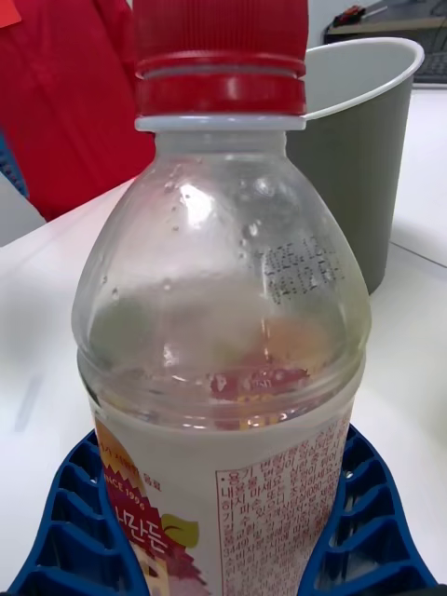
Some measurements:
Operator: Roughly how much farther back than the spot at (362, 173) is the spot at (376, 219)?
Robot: 48 mm.
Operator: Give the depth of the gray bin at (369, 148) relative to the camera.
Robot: 285 mm.
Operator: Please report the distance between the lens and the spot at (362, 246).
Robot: 360 mm.
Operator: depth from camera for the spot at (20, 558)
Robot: 308 mm.
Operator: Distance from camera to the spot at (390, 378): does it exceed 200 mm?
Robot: Yes.
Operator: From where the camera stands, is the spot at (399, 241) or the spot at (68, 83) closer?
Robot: The spot at (399, 241).
